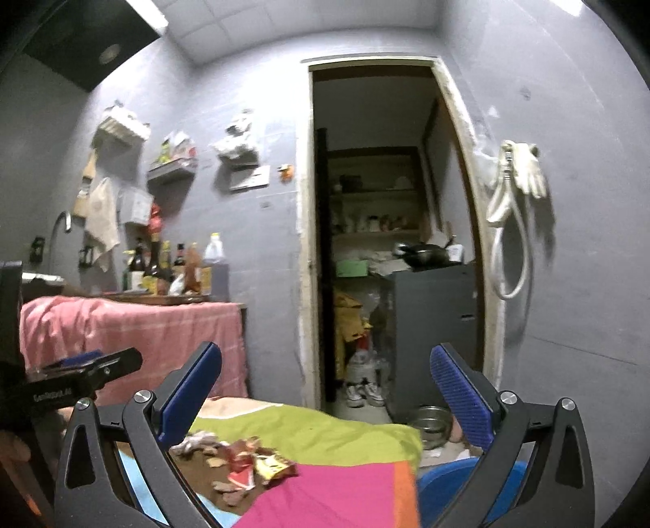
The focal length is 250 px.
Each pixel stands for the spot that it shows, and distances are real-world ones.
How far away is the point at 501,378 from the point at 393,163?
2.029 metres

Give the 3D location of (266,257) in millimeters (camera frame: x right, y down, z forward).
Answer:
(-206, -50, 906)

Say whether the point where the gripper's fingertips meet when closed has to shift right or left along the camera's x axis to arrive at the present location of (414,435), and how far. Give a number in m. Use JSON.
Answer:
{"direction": "right", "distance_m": 0.164}

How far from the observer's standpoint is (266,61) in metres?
1.028

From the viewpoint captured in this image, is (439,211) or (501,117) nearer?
(501,117)

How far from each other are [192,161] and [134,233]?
1.391ft

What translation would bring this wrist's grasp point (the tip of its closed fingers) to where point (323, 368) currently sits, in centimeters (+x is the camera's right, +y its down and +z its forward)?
(0.2, 34.5, 80.0)

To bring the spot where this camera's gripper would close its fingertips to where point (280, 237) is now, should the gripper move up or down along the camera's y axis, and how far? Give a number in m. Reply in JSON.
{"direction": "up", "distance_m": 0.158}

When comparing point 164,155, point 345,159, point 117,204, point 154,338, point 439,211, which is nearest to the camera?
point 154,338

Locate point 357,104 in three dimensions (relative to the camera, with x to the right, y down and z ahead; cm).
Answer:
(25.2, -119.6, 150.4)

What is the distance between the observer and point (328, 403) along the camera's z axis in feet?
4.942

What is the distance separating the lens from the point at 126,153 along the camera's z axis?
0.772 m

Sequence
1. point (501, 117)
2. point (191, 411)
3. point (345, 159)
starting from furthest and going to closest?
point (345, 159) → point (501, 117) → point (191, 411)

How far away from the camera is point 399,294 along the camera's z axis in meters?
1.161

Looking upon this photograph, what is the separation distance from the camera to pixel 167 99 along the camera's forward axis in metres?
0.953

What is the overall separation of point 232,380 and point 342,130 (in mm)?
1966

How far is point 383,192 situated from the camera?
211.2 cm

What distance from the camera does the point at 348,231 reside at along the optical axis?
7.048 ft

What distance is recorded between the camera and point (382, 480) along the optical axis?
0.241m

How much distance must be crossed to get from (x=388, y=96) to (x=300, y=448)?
1906 mm

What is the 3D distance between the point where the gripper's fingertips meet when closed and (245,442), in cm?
28.4

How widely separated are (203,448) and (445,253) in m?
1.471

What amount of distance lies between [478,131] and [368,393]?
63.50 inches

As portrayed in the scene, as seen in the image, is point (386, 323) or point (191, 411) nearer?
point (191, 411)

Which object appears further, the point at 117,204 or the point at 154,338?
the point at 117,204

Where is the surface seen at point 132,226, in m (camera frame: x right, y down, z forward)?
(-0.835, -0.195, 0.855)

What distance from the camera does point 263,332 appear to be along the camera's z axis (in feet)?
2.895
